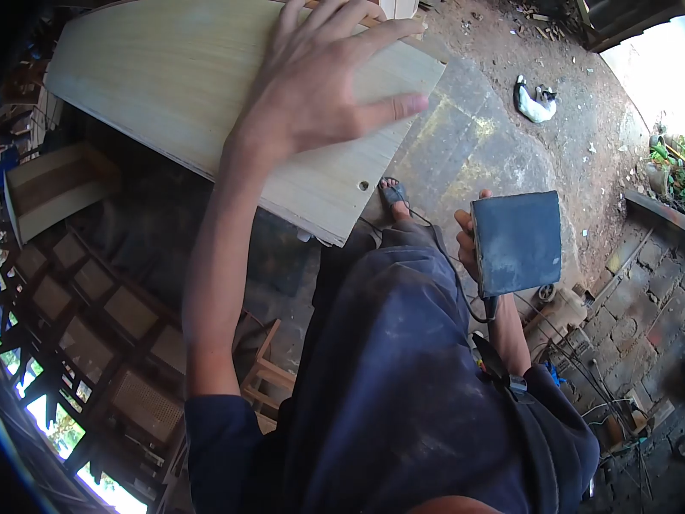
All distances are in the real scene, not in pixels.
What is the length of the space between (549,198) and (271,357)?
213.3 centimetres

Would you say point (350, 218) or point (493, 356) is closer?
point (350, 218)

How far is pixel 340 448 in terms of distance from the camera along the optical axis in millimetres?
189

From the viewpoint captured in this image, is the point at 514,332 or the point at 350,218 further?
the point at 514,332

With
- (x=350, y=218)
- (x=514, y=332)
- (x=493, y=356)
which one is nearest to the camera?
(x=350, y=218)

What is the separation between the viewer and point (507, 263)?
0.24m

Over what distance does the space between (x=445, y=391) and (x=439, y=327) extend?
0.14m

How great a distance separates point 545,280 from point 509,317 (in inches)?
6.02

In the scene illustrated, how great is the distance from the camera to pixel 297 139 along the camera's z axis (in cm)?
15.8

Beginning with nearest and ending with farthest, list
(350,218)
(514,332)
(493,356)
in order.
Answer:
(350,218) < (493,356) < (514,332)

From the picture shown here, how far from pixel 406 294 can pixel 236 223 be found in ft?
0.92

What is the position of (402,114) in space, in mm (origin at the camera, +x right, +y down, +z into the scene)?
(40, -100, 161)

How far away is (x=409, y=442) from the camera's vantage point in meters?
0.18

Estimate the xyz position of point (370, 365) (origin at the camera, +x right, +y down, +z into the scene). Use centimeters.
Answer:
(3.0, 12.3, 28.1)

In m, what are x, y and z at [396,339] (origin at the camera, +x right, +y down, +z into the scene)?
(0.070, 0.108, 0.329)

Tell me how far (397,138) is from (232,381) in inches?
11.62

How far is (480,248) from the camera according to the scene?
0.24 m

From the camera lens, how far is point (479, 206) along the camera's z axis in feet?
0.77

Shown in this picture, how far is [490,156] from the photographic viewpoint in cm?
112.8

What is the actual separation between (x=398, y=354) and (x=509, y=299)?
21.3 cm

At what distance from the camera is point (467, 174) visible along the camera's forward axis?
1198 millimetres

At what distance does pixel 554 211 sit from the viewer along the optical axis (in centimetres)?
21.5
